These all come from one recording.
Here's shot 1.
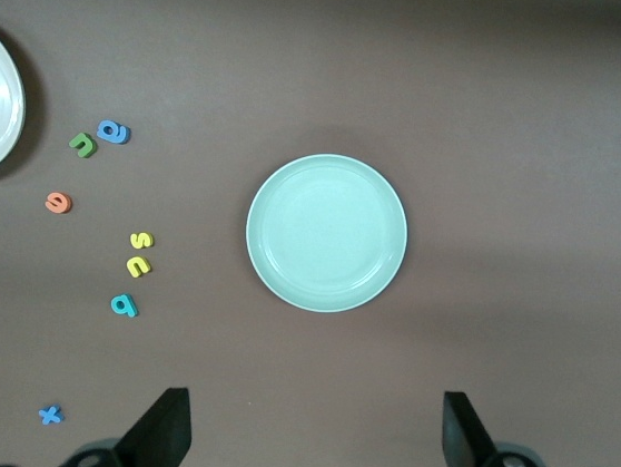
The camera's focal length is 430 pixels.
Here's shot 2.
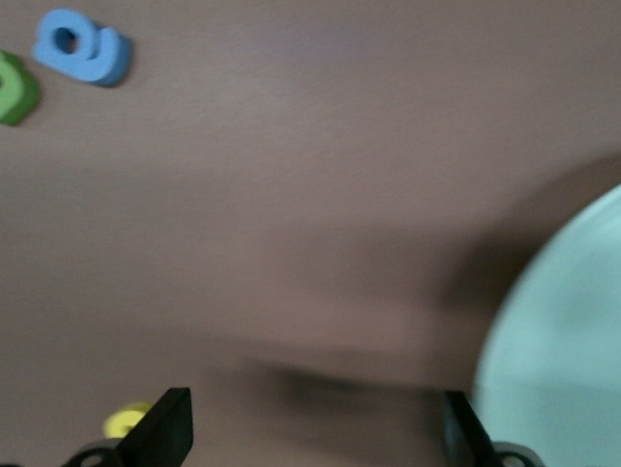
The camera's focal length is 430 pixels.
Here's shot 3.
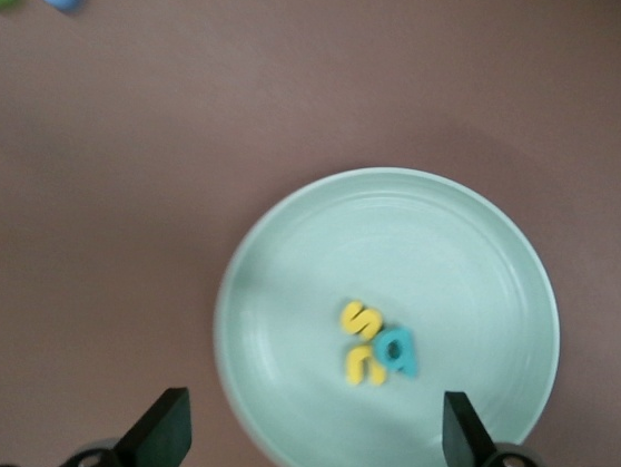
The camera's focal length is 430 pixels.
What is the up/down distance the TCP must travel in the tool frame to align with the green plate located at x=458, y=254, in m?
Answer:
0.042 meters up
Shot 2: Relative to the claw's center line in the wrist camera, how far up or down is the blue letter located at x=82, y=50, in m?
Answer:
0.135 meters up
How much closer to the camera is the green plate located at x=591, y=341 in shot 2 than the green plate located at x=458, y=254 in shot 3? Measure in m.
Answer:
0.085 meters
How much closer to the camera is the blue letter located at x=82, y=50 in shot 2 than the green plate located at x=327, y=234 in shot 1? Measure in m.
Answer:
0.385 meters
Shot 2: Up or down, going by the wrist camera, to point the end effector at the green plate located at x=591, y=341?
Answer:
up
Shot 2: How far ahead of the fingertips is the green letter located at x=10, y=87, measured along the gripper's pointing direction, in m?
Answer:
0.027 meters
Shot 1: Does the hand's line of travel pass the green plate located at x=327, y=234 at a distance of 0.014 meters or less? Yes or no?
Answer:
no
